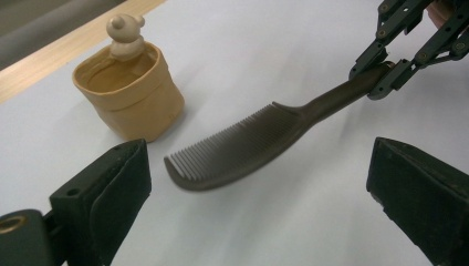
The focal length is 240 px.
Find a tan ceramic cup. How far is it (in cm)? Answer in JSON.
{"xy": [129, 89], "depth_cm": 19.3}
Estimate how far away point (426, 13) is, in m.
0.390
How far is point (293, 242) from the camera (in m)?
0.196
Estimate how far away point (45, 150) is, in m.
0.247
